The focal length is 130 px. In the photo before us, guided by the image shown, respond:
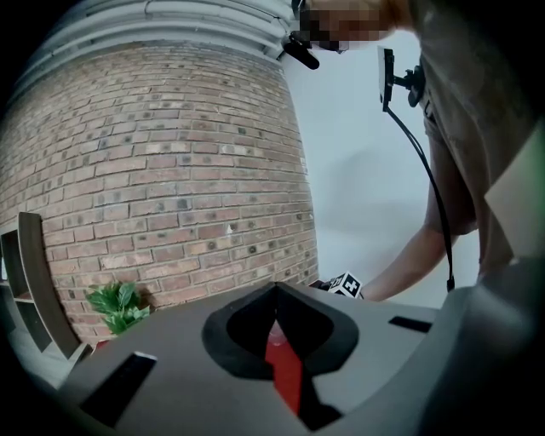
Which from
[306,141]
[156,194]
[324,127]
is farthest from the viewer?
[306,141]

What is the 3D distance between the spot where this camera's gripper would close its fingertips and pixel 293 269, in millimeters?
653

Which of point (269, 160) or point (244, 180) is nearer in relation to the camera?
point (244, 180)

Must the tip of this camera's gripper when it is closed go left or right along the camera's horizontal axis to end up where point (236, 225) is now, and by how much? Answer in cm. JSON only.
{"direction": "left", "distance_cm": 16.1}

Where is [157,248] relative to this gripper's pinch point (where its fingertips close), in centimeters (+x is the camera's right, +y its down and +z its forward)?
(-42.8, 5.5, 26.8)

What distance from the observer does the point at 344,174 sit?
0.625m

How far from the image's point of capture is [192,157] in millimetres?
452

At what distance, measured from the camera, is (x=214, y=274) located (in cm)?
48.4

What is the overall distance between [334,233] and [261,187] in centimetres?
49.9

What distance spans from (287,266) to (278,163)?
577 mm

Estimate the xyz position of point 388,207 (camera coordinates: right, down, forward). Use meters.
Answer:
(0.544, -0.054, 0.473)

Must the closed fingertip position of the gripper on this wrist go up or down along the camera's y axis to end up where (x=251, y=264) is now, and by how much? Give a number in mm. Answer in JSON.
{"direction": "down", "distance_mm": 159}

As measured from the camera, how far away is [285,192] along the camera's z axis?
697 millimetres

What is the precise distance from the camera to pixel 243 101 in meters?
0.575

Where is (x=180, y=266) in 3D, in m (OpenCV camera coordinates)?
(-0.351, 0.185, 0.416)

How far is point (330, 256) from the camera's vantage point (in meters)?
0.747

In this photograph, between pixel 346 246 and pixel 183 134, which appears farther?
pixel 346 246

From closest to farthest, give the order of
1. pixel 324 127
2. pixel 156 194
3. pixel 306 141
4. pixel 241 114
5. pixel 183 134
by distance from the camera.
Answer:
pixel 156 194 < pixel 183 134 < pixel 241 114 < pixel 324 127 < pixel 306 141

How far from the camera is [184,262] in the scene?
0.427 m

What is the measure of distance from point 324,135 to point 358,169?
302mm

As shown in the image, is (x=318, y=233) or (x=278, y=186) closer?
(x=278, y=186)

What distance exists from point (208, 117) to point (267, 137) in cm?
32.8

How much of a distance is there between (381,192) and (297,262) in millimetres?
579

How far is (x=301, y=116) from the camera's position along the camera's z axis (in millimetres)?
759

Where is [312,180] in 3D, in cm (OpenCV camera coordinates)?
(26.2, -25.1, 78.8)

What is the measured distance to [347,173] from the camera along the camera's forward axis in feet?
2.006

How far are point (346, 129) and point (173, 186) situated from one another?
87.8 cm
